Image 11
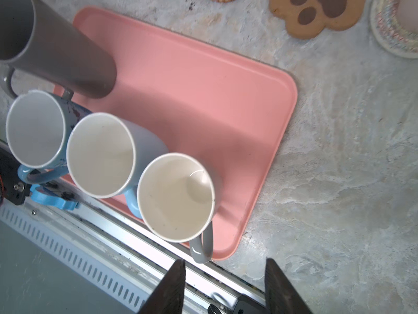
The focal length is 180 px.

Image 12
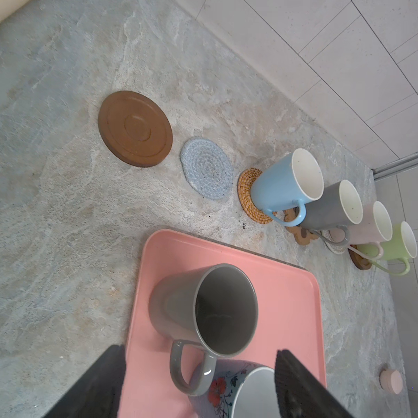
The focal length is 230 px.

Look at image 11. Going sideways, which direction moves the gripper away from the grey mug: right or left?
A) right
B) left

A)

